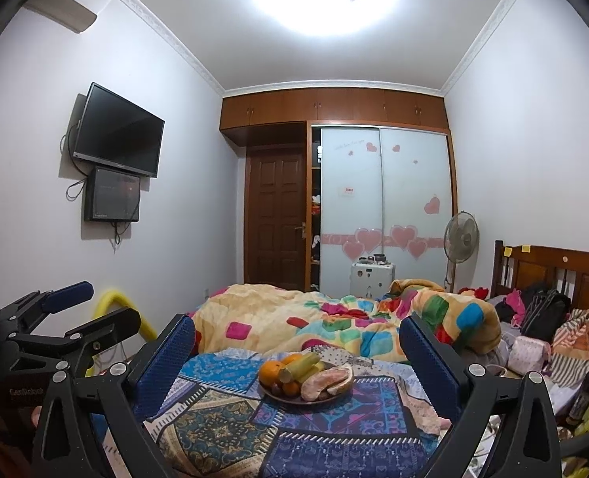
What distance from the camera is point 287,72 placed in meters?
2.146

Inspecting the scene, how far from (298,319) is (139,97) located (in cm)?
174.7

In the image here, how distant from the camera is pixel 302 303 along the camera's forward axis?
3.912 feet

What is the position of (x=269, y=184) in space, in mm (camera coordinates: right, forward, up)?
(-317, 3092, 703)

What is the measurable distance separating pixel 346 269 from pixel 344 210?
0.577m

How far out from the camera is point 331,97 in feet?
7.593

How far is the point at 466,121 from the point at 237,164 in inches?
109.62

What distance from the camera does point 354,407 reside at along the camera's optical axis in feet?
1.240

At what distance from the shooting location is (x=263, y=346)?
0.776 m

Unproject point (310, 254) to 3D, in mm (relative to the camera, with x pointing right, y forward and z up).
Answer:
(152, 2389, -146)

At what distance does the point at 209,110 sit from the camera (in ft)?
7.479

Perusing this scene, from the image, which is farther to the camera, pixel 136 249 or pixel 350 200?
pixel 350 200

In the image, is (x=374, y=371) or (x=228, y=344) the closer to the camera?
(x=374, y=371)

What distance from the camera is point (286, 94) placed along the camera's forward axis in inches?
94.39

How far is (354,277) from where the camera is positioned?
6.554 feet

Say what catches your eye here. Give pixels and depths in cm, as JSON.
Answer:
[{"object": "orange", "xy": [270, 373], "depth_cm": 43.9}]

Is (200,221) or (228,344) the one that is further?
(200,221)

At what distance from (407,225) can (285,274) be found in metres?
1.565
